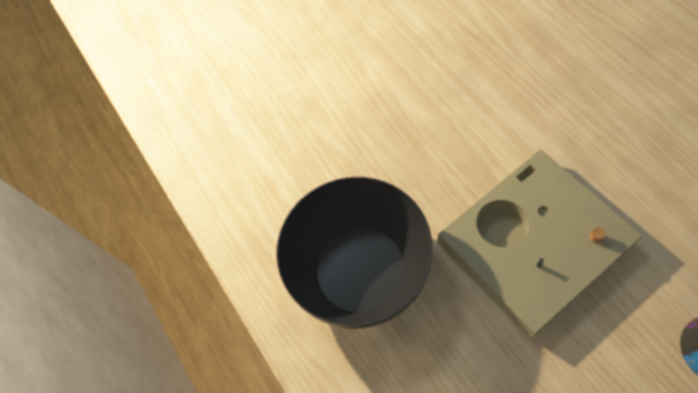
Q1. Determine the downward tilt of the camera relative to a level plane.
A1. 64°

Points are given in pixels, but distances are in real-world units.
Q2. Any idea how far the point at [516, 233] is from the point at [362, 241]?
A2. 0.13 metres

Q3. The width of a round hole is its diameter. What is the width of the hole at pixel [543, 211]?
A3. 0.01 metres

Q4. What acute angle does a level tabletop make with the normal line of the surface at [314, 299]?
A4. 35°

